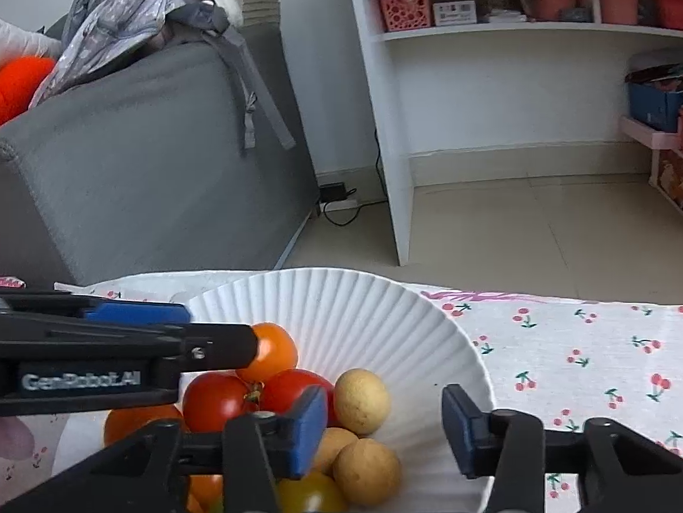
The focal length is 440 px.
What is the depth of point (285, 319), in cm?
24.2
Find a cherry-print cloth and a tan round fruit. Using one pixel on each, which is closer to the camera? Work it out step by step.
Cherry-print cloth: at (682, 364), depth ≈ 19.8 cm
Tan round fruit: at (362, 401), depth ≈ 17.8 cm
Comparison: 17.8 < 19.8
Answer: tan round fruit
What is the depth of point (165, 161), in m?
0.52
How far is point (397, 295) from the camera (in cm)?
22.3
